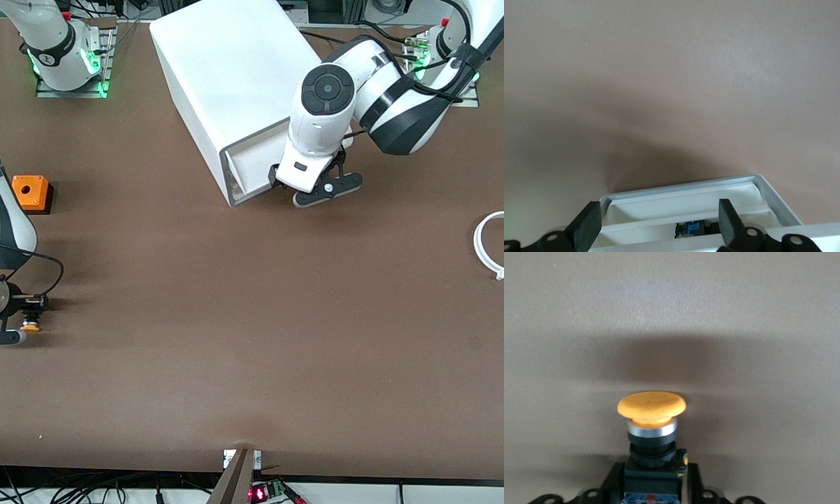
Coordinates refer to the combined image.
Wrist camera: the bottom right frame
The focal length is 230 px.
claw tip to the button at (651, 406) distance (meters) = 0.064
